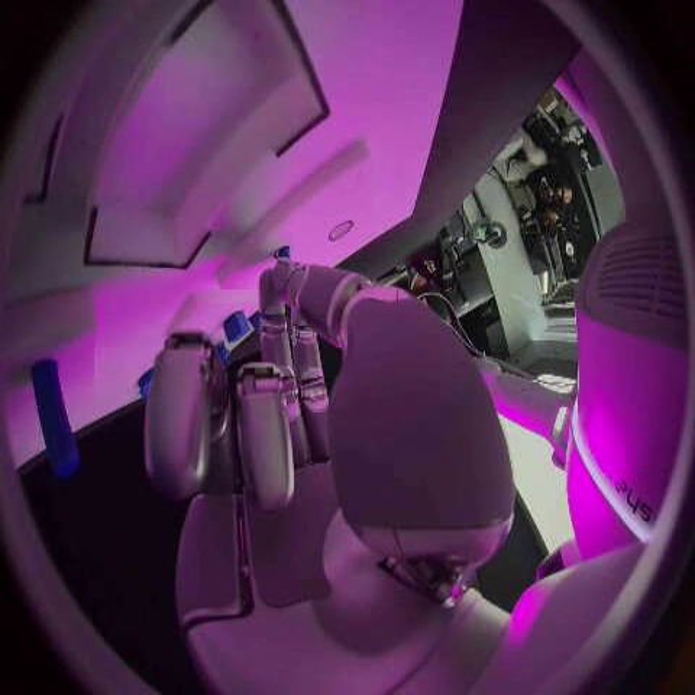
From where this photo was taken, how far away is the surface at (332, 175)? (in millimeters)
89 millimetres.
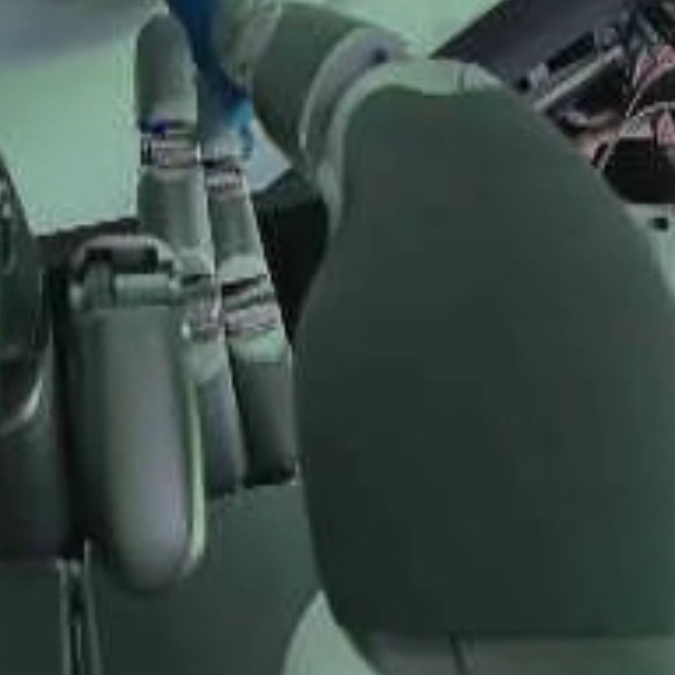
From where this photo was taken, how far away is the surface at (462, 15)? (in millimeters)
277 millimetres.
